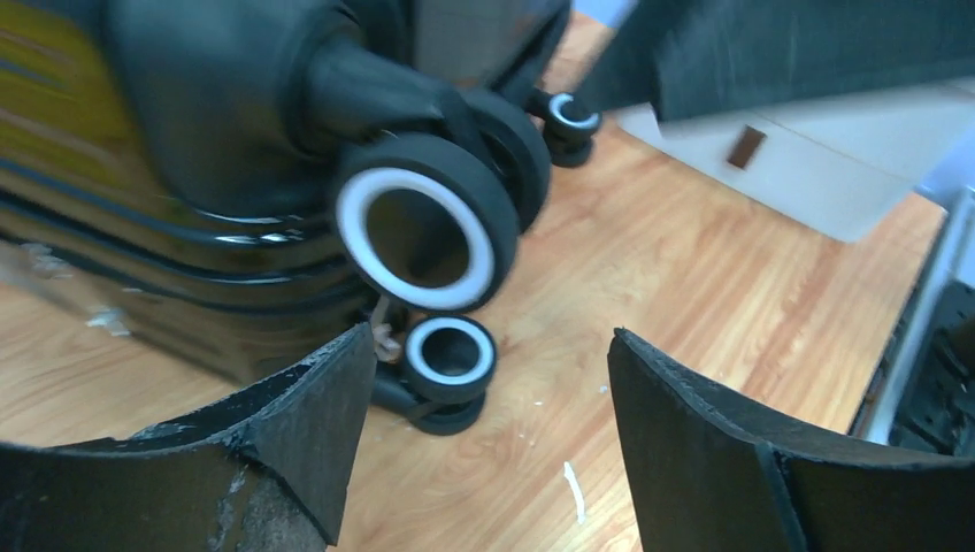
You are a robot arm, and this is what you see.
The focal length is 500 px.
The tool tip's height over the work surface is 6 inches.
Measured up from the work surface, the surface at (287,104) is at 8 inches.
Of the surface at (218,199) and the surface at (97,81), the surface at (218,199) is lower.
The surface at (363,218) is 7 inches above the work surface.
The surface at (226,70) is 8 inches above the work surface.
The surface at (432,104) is 8 inches above the work surface.
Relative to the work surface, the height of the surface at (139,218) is 6 inches.
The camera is 11 inches above the work surface.
